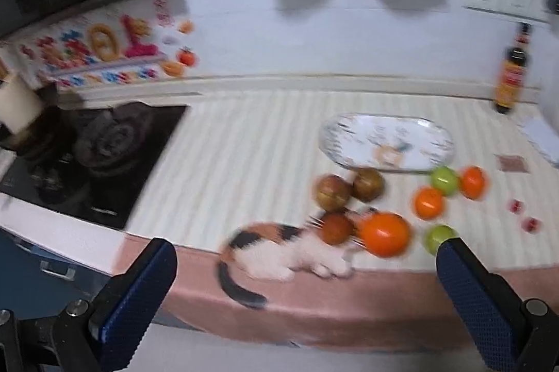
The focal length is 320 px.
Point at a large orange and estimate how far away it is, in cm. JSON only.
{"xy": [384, 233], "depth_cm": 46.6}
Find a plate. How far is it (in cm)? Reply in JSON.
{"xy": [353, 140], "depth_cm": 68.3}
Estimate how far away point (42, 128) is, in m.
0.745
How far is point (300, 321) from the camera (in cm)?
46.0
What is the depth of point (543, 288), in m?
0.402
